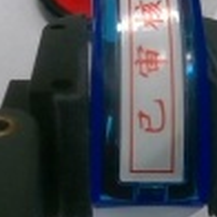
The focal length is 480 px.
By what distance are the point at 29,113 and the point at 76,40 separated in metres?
0.02

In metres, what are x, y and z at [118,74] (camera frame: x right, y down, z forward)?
(0.002, -0.007, 0.097)

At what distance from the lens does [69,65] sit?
0.310 feet

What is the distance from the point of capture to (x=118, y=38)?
9.8 cm

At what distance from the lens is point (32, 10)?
0.25 metres

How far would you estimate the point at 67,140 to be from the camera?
89 millimetres

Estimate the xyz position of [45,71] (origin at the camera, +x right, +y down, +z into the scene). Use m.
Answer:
(-0.012, -0.007, 0.092)

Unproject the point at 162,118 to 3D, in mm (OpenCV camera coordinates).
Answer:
(11, 2, 96)

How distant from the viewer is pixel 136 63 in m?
0.10

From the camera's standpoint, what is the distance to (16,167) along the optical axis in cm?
7.0

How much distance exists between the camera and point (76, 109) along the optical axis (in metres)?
0.09

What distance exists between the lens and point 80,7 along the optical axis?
240 millimetres

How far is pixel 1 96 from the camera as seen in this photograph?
22.8cm

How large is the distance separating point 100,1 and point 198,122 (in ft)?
0.11

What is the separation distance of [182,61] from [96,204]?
0.03 metres
